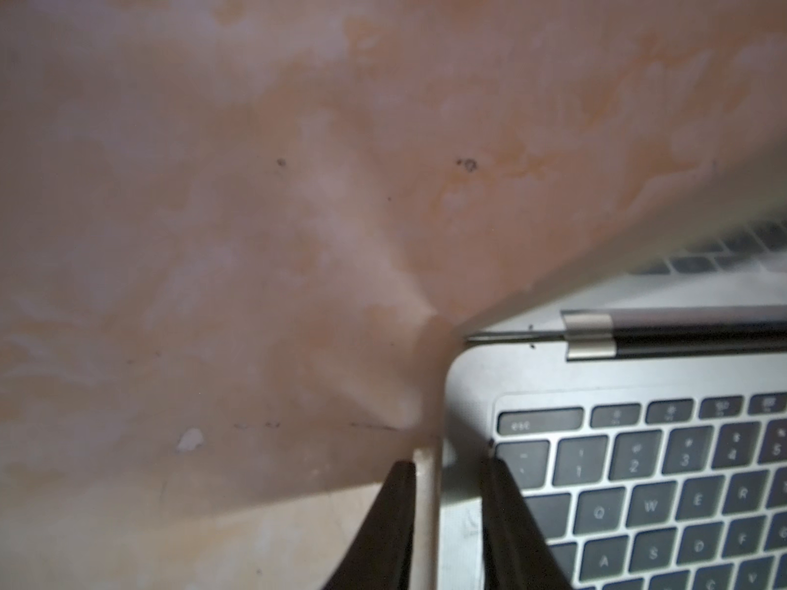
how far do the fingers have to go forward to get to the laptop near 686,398 Still 1.5 cm.
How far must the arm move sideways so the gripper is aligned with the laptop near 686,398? Probably 7.6 cm to the right.
